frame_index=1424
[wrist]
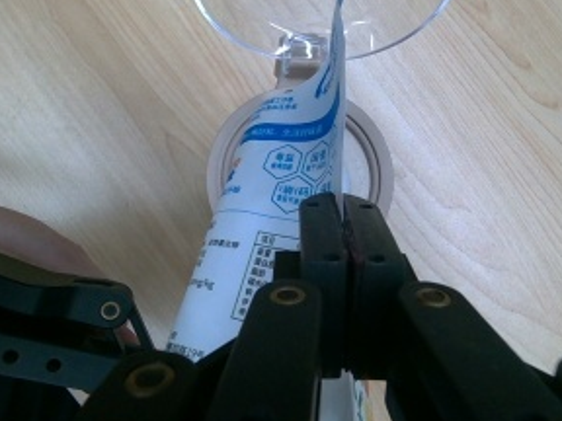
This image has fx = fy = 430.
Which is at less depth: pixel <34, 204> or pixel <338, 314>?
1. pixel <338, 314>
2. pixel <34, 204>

1

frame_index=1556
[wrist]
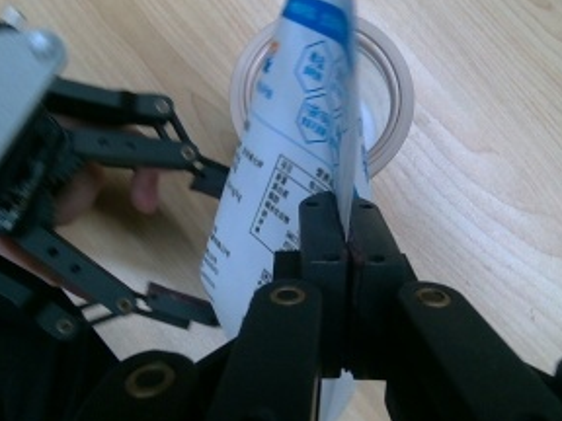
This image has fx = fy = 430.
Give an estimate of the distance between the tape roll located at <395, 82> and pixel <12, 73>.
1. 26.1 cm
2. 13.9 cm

2

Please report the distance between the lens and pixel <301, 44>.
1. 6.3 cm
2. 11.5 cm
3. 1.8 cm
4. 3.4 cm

2

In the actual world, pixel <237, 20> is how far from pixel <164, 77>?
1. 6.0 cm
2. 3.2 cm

1

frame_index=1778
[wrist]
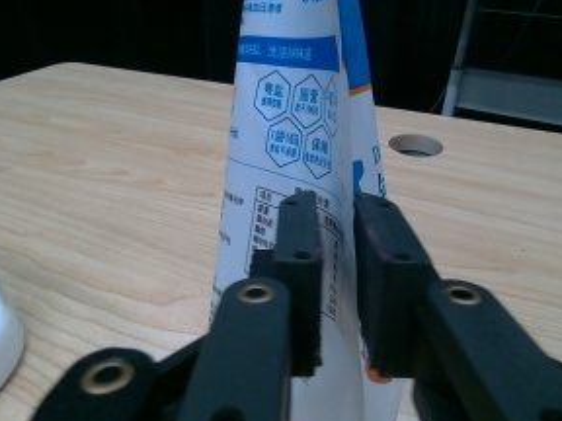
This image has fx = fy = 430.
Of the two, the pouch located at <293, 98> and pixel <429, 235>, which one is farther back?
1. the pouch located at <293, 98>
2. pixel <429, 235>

2

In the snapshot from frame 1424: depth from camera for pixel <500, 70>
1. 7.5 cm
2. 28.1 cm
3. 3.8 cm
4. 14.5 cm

2

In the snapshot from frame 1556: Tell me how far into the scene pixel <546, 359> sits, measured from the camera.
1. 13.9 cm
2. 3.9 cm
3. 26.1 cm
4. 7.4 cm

3

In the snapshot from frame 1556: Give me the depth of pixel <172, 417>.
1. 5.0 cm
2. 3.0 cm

1

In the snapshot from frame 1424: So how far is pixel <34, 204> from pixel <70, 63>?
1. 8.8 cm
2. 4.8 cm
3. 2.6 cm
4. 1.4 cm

1

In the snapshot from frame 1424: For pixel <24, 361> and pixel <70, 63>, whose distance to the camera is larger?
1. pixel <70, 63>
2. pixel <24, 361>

1

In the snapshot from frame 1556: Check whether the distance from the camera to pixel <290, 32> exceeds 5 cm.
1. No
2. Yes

2

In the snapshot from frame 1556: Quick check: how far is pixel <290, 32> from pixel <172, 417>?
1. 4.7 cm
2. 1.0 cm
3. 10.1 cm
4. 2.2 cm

3

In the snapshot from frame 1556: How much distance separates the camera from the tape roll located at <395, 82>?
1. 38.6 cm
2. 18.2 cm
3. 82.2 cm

2

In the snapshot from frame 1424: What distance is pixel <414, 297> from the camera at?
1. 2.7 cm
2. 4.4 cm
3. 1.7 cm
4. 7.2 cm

4

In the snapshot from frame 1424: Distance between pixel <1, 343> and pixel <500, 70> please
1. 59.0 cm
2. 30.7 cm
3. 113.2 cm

2

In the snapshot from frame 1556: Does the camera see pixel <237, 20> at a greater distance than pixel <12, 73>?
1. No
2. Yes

2

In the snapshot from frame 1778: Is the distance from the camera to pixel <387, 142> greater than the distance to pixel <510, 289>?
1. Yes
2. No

1

